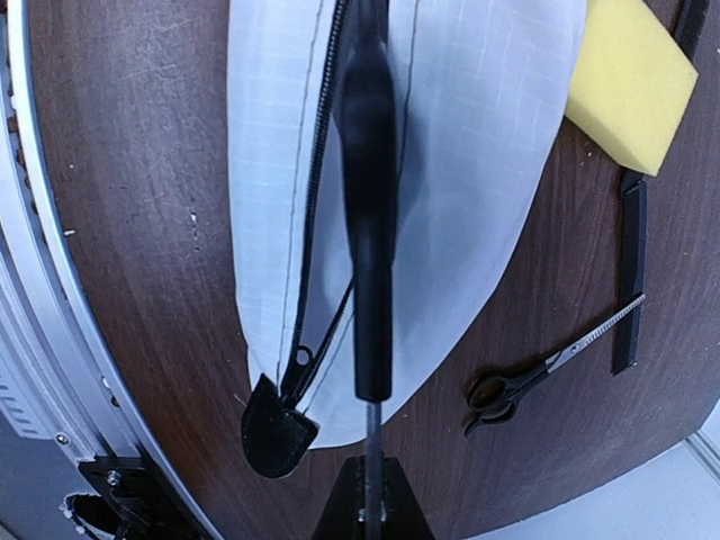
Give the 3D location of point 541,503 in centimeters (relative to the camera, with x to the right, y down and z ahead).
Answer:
(21.1, 28.2, 36.3)

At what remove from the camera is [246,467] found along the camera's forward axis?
9.33 inches

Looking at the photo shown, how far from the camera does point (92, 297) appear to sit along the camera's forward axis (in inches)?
6.44

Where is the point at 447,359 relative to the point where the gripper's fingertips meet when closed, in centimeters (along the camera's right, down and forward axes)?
(4.7, 0.0, 12.8)

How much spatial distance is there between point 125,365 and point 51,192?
104 millimetres

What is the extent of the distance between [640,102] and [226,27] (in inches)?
7.39

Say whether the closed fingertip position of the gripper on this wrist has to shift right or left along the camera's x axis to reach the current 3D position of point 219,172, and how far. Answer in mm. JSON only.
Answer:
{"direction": "left", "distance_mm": 64}

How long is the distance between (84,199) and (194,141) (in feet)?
0.205

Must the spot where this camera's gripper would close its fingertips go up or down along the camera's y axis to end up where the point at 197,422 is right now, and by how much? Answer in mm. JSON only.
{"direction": "down", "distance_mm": 43}

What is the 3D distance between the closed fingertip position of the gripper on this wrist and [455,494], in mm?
272

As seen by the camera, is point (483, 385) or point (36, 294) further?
point (483, 385)

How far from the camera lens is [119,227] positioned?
6.00 inches

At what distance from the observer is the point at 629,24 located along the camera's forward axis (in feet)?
0.392

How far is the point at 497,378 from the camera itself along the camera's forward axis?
22.7 centimetres

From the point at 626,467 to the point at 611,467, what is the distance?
50mm

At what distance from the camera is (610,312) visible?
235 mm

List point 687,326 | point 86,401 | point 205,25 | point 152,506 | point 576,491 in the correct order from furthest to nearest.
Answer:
point 576,491 → point 687,326 → point 152,506 → point 86,401 → point 205,25

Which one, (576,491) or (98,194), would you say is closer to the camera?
(98,194)

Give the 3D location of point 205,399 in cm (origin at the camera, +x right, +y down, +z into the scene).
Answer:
(-9.5, 7.8, 20.4)

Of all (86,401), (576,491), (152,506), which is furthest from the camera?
(576,491)

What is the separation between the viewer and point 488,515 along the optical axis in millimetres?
344

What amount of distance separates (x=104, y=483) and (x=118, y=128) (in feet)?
0.859

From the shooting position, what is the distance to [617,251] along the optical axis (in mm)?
211

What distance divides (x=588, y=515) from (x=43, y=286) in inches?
25.95

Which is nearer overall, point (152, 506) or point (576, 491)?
point (152, 506)

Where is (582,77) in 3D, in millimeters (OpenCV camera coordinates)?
(91, -80, 129)

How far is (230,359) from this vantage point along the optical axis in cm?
19.4
